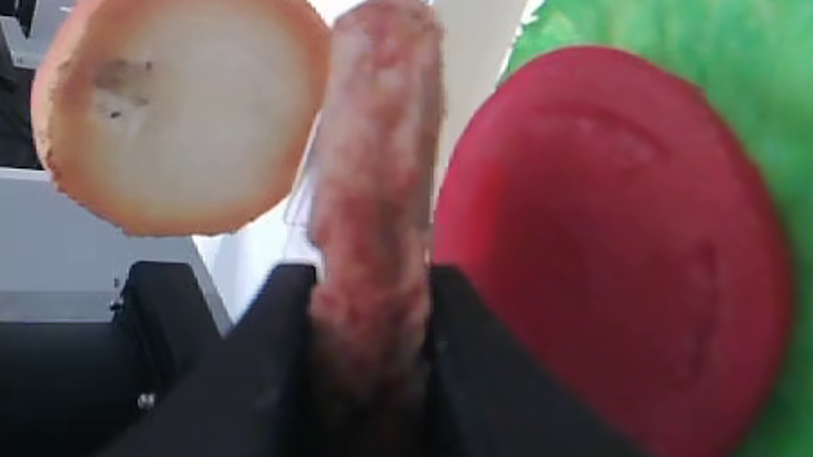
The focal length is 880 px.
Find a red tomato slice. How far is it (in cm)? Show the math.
Location: (608, 220)
Edge pixels: (490, 100), (775, 376)
Apparent span = √((775 - 490)² + (376 - 100)²) = 397 px
True span ≈ 7.6 cm
Depth = focal length × true span / apparent span = 880 × 7.6 / 397 = 16.8 cm
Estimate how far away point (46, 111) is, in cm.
25.7
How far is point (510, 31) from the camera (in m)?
0.235
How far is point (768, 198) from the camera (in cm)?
14.2
